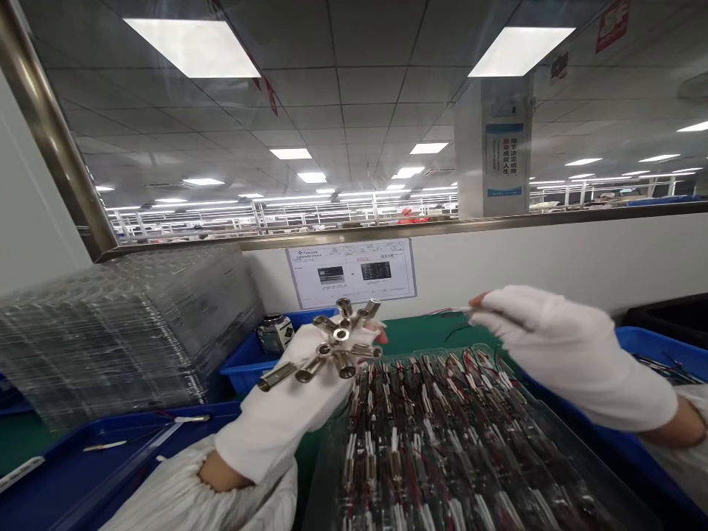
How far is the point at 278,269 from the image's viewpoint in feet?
2.029

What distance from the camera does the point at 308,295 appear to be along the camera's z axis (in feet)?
2.095

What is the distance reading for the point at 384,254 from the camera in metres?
0.598

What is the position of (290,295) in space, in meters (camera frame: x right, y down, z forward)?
(-0.159, 0.102, 0.641)

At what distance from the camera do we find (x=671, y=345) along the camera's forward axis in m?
0.296

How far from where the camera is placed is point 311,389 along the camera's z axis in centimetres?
13.8

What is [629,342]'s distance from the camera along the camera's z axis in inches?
13.50

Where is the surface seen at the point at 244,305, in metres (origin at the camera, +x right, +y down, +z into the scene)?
(-0.224, 0.112, 0.534)

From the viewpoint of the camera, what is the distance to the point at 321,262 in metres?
0.610

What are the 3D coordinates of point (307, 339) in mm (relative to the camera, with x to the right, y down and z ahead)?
(-30, 67, 166)

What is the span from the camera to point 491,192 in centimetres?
232.1

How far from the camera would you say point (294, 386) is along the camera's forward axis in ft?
0.463
